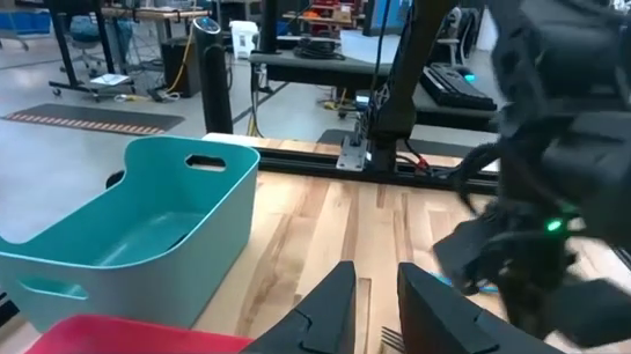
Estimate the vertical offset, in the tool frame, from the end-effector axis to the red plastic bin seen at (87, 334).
6in down
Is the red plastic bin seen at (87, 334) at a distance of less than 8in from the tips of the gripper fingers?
no
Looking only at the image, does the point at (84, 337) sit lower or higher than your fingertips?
lower
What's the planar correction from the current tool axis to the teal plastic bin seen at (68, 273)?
8in to the left, 3in down
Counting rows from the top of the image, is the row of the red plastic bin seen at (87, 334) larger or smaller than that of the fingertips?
larger
